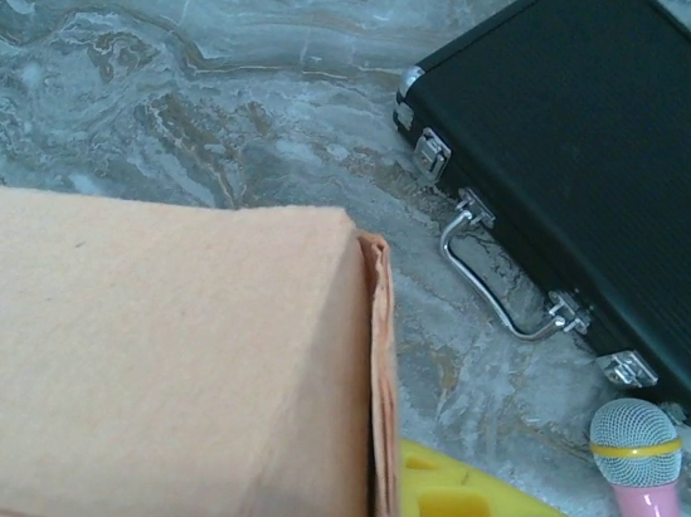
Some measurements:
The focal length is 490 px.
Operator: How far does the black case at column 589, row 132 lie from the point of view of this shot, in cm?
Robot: 32.6 cm
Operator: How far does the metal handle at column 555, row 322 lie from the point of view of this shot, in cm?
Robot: 32.7 cm
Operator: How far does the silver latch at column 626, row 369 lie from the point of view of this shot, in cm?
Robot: 31.3 cm
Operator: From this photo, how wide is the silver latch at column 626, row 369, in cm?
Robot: 3.2 cm
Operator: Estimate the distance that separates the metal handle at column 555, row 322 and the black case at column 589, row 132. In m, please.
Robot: 0.129 m
